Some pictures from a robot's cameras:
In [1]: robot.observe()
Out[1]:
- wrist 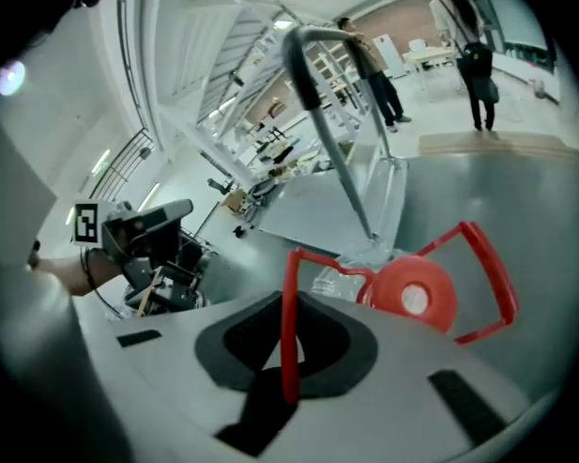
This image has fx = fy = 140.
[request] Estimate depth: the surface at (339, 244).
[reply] 0.67 meters.
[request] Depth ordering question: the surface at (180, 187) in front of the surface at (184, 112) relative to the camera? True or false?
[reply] False.
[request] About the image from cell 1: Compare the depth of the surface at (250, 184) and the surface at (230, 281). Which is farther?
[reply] The surface at (250, 184).
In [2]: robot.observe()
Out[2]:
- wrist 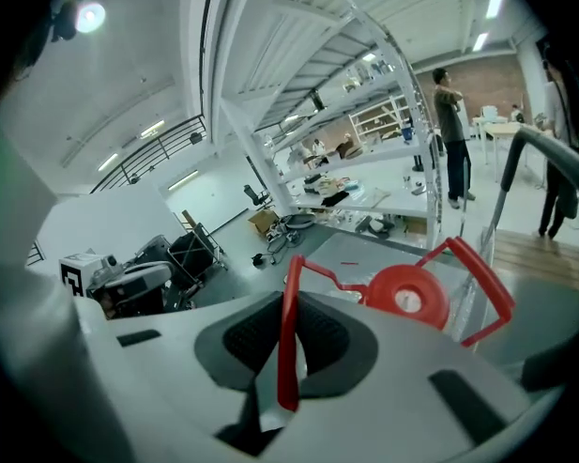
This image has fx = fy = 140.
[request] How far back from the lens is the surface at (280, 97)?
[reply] 1.07 meters.
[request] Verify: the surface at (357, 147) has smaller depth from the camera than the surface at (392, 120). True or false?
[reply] True.
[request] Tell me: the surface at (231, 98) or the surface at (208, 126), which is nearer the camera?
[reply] The surface at (231, 98).
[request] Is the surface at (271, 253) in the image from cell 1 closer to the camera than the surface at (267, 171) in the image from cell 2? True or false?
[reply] True.
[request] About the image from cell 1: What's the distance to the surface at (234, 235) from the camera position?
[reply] 2.22 meters.
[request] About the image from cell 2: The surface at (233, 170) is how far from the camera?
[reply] 5.25 meters.
